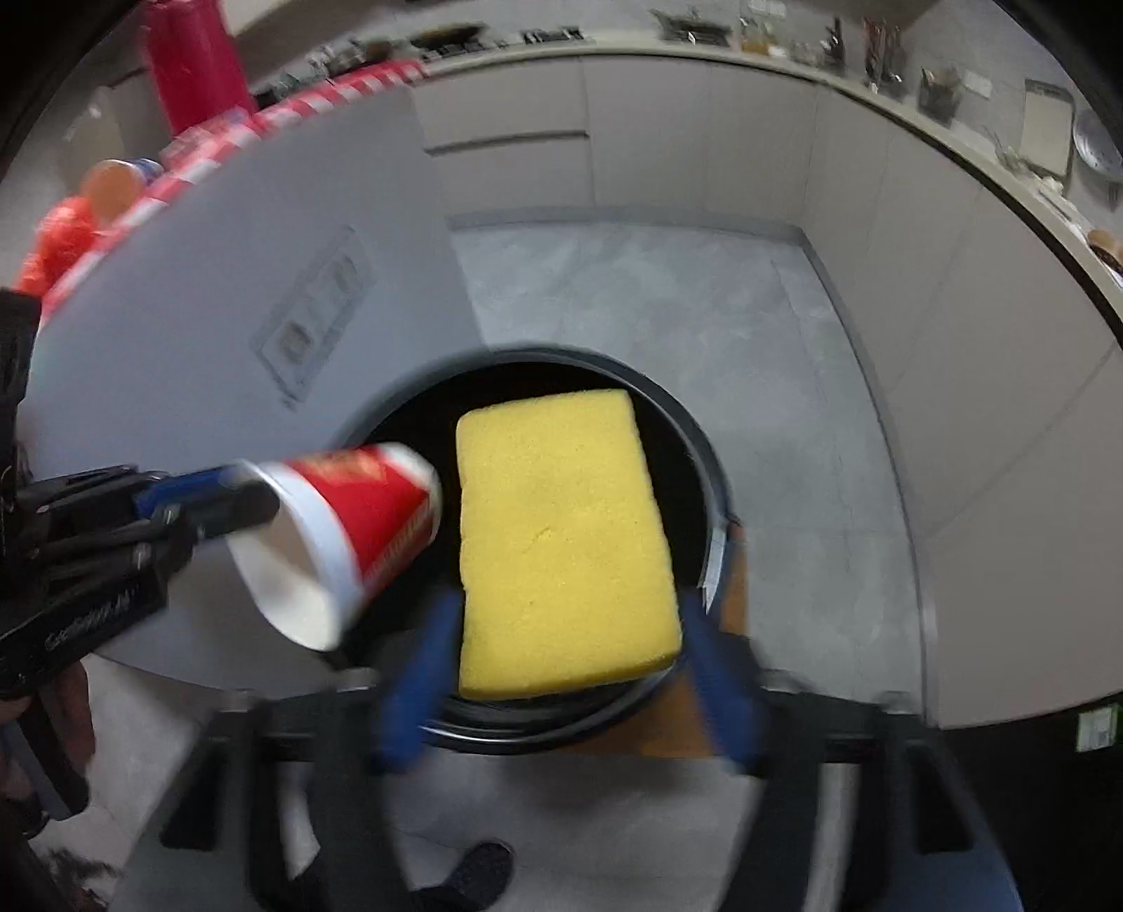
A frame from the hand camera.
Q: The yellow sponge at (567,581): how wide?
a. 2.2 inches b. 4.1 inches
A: a
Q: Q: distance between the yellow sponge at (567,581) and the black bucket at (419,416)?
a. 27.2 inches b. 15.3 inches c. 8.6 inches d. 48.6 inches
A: c
